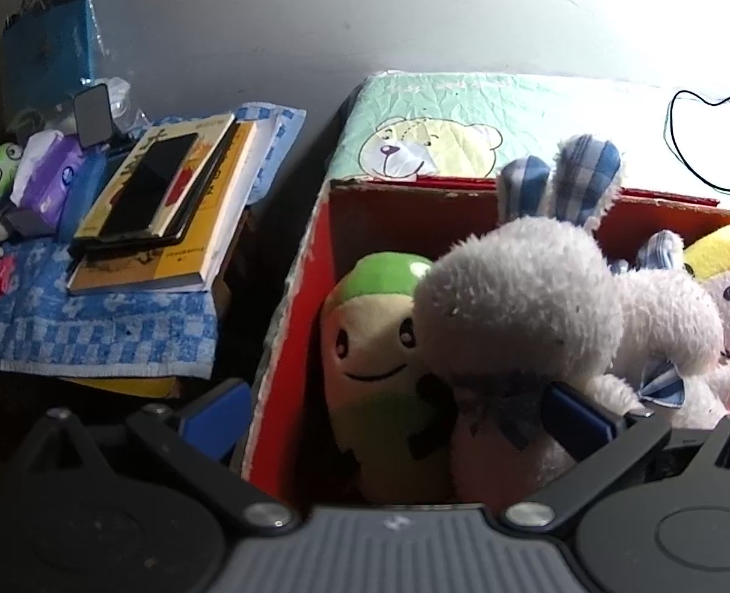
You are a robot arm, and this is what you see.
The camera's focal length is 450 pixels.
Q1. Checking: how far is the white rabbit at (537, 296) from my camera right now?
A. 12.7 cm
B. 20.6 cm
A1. A. 12.7 cm

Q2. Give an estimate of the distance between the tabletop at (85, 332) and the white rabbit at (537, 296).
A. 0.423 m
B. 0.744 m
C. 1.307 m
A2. A. 0.423 m

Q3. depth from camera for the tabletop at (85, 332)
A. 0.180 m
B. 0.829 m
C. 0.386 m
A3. C. 0.386 m

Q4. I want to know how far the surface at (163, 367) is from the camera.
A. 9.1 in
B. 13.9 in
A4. B. 13.9 in

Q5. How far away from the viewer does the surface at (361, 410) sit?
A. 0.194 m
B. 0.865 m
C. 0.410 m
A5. A. 0.194 m

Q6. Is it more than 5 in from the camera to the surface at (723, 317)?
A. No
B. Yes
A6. B. Yes

